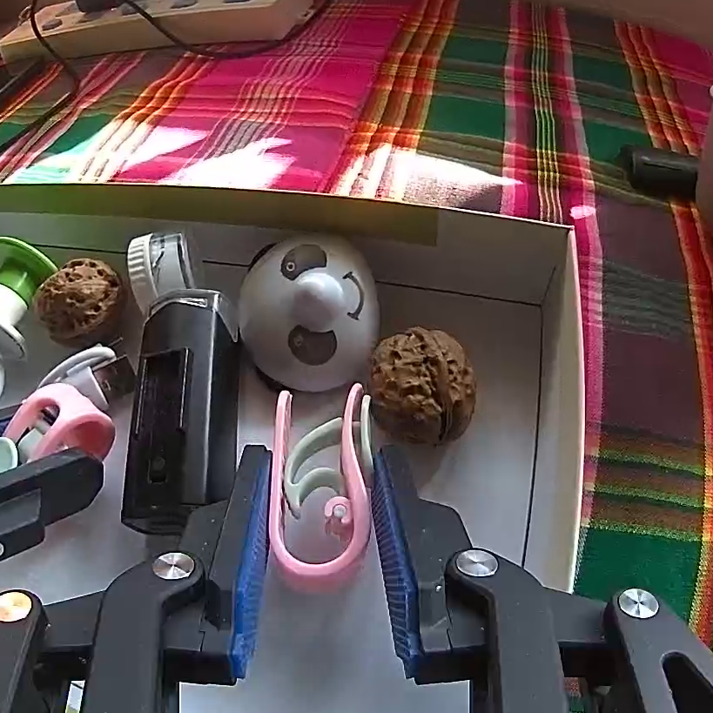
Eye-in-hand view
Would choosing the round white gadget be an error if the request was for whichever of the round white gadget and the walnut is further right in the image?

yes

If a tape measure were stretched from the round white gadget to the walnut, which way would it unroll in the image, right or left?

right

